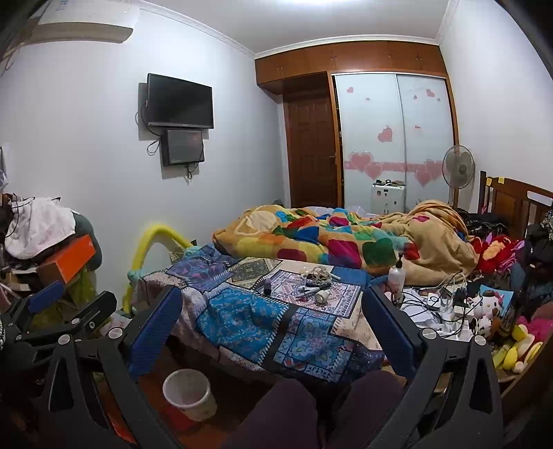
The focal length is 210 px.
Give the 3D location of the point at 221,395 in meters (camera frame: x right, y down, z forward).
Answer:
(-0.209, 0.720, 0.696)

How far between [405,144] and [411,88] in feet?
2.427

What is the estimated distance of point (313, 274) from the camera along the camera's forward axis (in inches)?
29.51

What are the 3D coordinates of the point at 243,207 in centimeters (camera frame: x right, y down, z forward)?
(-31.1, -25.0, 246.2)

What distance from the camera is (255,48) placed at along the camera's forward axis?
2097 millimetres

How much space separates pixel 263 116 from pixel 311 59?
1.064 metres

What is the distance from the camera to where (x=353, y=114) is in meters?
2.102

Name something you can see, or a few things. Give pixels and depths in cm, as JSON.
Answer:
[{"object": "white pump bottle", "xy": [396, 273], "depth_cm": 67.1}, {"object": "crumpled colourful blanket", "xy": [328, 241], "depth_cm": 92.7}]

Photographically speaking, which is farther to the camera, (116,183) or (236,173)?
(236,173)

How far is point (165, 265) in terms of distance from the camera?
1.512m

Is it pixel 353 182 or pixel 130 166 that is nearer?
pixel 130 166

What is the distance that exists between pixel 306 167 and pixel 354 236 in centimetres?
245.2

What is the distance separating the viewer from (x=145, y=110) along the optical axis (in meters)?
1.187

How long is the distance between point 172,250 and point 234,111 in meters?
1.629

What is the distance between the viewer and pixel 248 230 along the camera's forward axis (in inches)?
45.80

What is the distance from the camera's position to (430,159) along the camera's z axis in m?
1.837

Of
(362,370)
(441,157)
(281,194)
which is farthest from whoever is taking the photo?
(281,194)

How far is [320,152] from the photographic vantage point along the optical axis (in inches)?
117.21
